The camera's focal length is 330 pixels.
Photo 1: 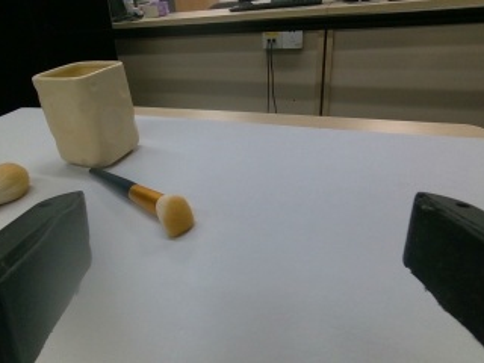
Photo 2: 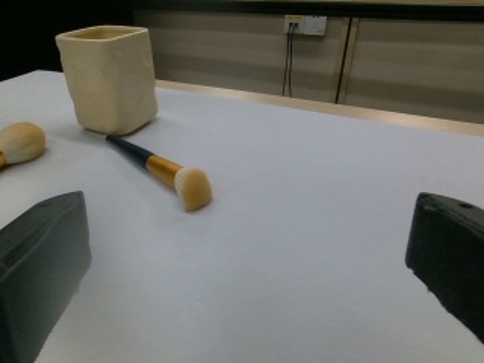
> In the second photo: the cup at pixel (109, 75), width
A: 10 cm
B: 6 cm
A
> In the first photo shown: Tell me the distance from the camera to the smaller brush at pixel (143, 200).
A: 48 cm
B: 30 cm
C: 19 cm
B
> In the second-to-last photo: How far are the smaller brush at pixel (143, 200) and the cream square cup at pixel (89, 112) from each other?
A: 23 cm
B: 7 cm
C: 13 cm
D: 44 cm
C
